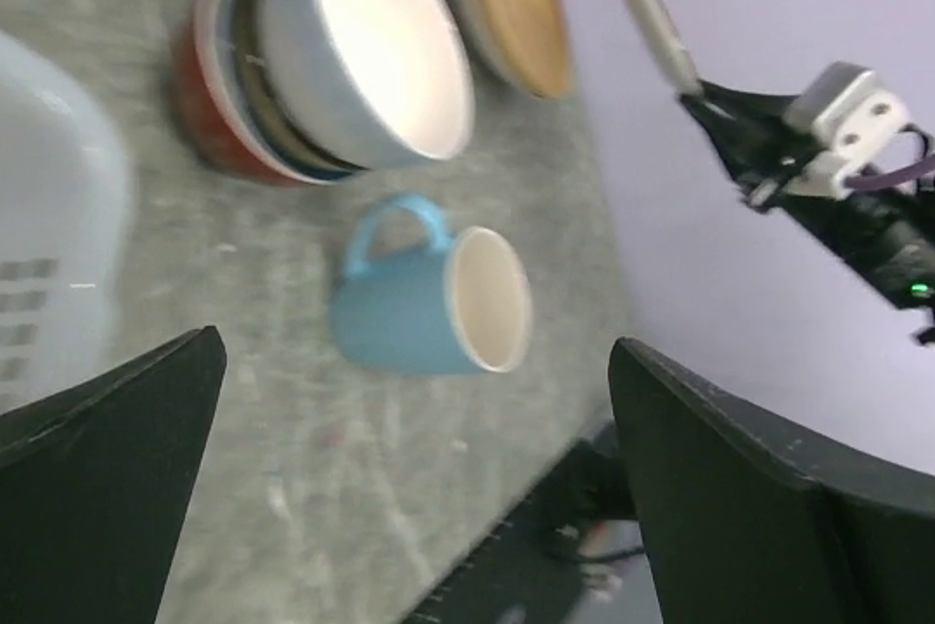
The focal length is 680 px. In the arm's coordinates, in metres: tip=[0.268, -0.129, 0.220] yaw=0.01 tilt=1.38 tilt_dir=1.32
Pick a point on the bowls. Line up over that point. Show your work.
Bowls: pixel (357, 40)
Spot straight below the gripper: (4, 418)
Gap right in the picture ≈ 0.076 m
Gap up in the picture ≈ 0.182 m
Picture right, in the arm's axes = (cos(yaw), sin(yaw)) = (cos(0.01), sin(0.01)) = (1.000, 0.010)
Picture up, in the arm's axes = (-sin(yaw), cos(yaw)) = (-0.010, 1.000)
Move = gap right * picture right + gap up * picture up = 0.076 * (1.000, 0.010) + 0.182 * (-0.010, 1.000) = (0.074, 0.183) m
Goal = tip + move = (0.268, -0.129) + (0.074, 0.183) = (0.342, 0.054) m
Length of the move = sqrt(0.074^2 + 0.183^2) = 0.197 m
Lined up before moving (within 0.02 m)? 0.197 >= 0.02, so no
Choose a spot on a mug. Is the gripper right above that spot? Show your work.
Mug: pixel (433, 302)
Spot straight below the gripper: (4, 418)
Gap right in the picture ≈ 0.159 m
Gap up in the picture ≈ 0.074 m
Picture right, in the arm's axes = (cos(yaw), sin(yaw)) = (cos(0.01), sin(0.01)) = (1.000, 0.010)
Picture up, in the arm's axes = (-sin(yaw), cos(yaw)) = (-0.010, 1.000)
Move = gap right * picture right + gap up * picture up = 0.159 * (1.000, 0.010) + 0.074 * (-0.010, 1.000) = (0.158, 0.076) m
Goal = tip + move = (0.268, -0.129) + (0.158, 0.076) = (0.426, -0.053) m
Length of the move = sqrt(0.158^2 + 0.076^2) = 0.175 m
Lined up (within 0.02 m)? 0.175 >= 0.02, so no
